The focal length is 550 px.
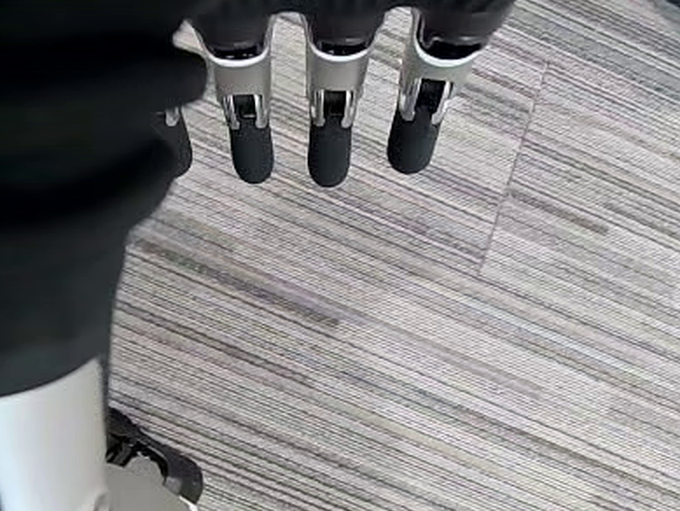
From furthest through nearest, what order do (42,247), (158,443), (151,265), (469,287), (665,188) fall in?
1. (665,188)
2. (469,287)
3. (151,265)
4. (158,443)
5. (42,247)

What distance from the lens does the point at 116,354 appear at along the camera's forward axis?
50.4 centimetres

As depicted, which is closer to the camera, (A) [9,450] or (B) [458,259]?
(A) [9,450]

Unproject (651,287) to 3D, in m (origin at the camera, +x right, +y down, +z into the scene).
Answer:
(0.349, 0.039, 0.654)

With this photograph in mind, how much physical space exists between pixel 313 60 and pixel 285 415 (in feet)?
1.417

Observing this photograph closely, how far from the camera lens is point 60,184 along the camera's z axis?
0.204 ft

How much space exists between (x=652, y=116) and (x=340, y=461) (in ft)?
1.843

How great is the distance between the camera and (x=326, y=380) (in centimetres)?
54.3

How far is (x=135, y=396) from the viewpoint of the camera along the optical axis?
1.628ft

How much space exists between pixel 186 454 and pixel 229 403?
62mm

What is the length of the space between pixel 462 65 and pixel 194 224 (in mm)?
458

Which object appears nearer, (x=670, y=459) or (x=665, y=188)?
(x=670, y=459)

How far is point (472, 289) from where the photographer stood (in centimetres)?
60.6

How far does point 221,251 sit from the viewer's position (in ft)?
1.827

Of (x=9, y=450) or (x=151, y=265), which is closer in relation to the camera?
(x=9, y=450)

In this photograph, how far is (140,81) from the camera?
0.065 meters

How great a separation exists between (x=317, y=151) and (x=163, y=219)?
40.8 centimetres

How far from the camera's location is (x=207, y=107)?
59.8 centimetres

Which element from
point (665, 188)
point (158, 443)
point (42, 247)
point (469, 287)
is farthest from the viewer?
point (665, 188)

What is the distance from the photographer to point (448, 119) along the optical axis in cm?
66.0

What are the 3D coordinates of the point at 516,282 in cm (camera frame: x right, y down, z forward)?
(19.1, 3.1, 62.0)

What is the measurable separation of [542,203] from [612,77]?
198mm

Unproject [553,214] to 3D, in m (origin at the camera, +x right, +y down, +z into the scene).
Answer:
(0.239, -0.045, 0.654)
